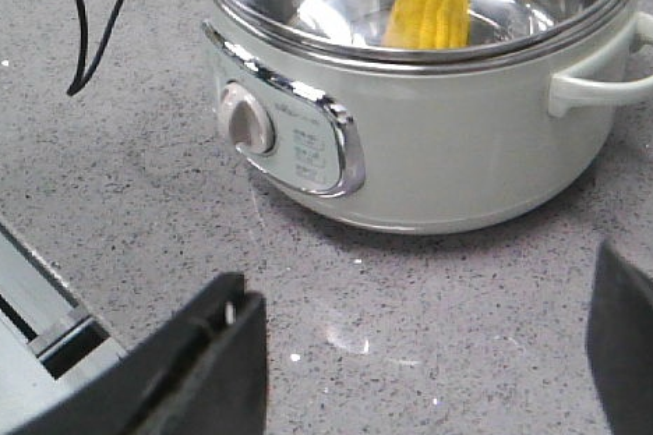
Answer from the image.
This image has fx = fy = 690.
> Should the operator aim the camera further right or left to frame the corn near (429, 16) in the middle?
Right.
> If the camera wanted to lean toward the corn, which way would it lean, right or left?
Right.
